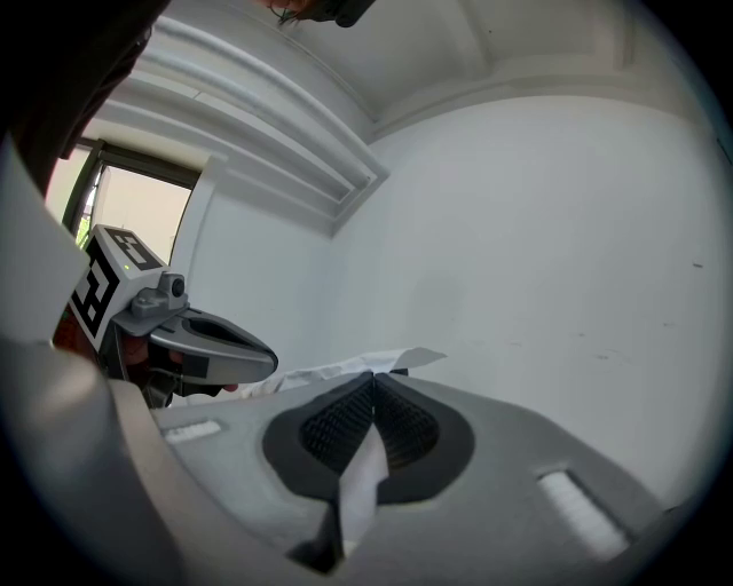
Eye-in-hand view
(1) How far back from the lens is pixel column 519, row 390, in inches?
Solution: 20.1in or so.
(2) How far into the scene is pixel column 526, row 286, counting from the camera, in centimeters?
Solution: Close to 56.9cm.
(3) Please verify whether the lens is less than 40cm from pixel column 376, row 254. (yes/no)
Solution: No
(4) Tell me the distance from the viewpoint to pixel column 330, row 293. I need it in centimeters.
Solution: Pixel column 330, row 293 sits about 132.4cm away.
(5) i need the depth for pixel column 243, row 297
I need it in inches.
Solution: The depth is 36.9in.
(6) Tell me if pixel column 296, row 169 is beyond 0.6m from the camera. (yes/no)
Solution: Yes
